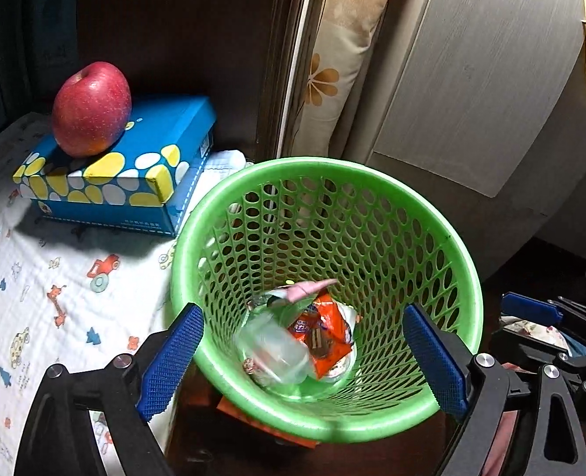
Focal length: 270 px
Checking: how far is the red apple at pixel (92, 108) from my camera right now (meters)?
0.159 metres or so.

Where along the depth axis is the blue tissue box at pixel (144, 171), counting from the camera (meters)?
The blue tissue box at pixel (144, 171) sits about 0.187 metres away.

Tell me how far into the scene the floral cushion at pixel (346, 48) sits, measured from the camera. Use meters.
The depth is 0.454 metres.

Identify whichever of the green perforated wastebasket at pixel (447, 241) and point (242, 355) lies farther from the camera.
I think point (242, 355).

